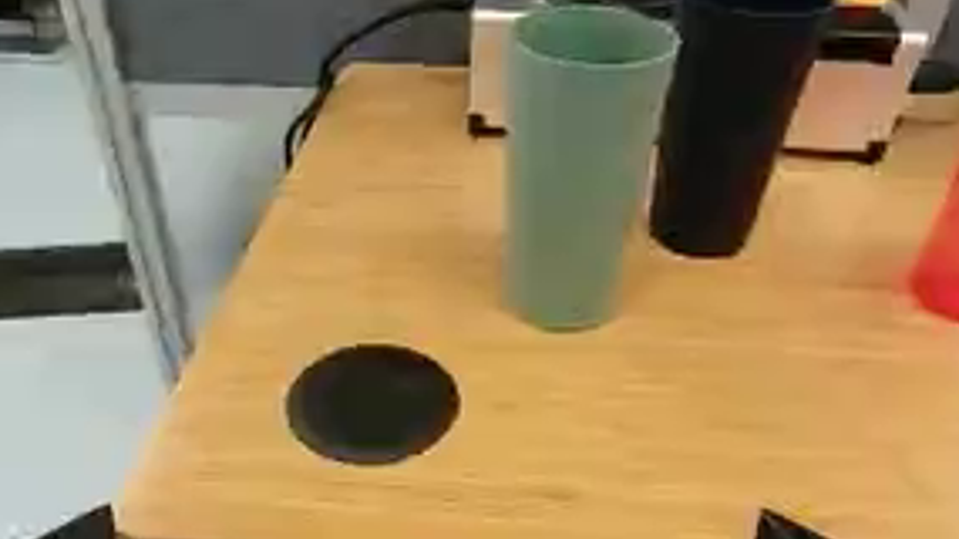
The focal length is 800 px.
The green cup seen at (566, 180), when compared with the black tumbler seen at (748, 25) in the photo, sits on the left.
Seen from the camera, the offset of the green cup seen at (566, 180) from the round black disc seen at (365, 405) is 10.7cm to the right, 12.0cm up and 2.0cm back.
